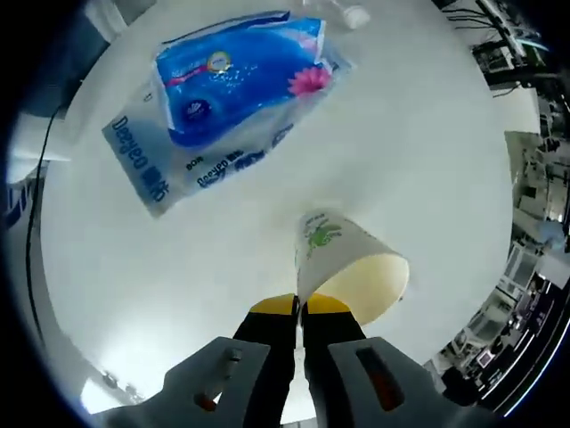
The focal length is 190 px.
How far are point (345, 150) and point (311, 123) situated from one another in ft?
0.137

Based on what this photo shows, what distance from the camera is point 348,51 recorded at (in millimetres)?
147

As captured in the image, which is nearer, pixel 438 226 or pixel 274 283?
pixel 274 283

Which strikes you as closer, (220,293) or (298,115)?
(298,115)

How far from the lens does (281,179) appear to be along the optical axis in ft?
0.563

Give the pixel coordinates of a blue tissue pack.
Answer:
[236,76]

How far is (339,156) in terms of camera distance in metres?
0.174

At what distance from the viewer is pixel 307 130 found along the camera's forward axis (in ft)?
0.539

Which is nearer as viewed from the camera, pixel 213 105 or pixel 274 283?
pixel 213 105

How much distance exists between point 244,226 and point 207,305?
4.66 inches

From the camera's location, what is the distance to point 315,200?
0.181 m

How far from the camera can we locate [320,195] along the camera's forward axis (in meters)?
0.180

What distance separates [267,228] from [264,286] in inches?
2.72

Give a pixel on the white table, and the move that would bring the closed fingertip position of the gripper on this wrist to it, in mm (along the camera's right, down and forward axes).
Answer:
(160,267), offset (-169, 14, 45)

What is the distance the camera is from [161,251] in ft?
0.555

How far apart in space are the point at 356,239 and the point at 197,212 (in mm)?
146

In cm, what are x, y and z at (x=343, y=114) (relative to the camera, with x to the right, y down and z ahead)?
(4.8, -9.3, 16.5)

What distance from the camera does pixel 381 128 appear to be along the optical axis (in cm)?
17.3

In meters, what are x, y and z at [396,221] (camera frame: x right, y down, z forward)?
(0.121, 0.015, 0.201)
